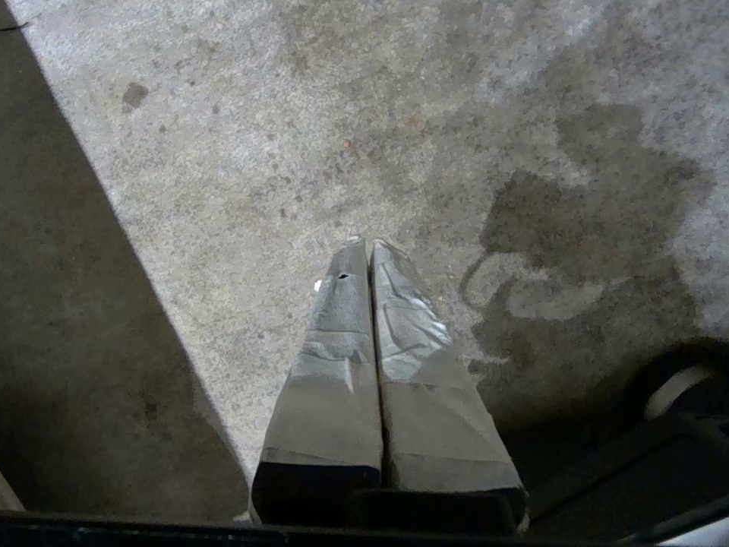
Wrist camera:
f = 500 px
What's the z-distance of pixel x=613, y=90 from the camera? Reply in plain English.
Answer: From the lens, pixel x=613, y=90 is about 45.1 centimeters away.
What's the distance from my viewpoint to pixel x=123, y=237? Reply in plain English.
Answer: In this image, the depth of pixel x=123, y=237 is roughly 47.3 centimeters.
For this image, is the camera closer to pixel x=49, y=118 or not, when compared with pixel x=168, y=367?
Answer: Yep.
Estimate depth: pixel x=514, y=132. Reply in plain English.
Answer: Pixel x=514, y=132 is at a depth of 45.7 centimeters.
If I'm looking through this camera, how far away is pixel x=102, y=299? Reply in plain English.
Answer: The camera is separated from pixel x=102, y=299 by 49.0 centimeters.
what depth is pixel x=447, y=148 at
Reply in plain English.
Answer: Pixel x=447, y=148 appears at a camera distance of 45.9 centimeters.
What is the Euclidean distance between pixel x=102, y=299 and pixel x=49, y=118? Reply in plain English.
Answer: Between pixel x=102, y=299 and pixel x=49, y=118, the distance is 18.2 centimeters.
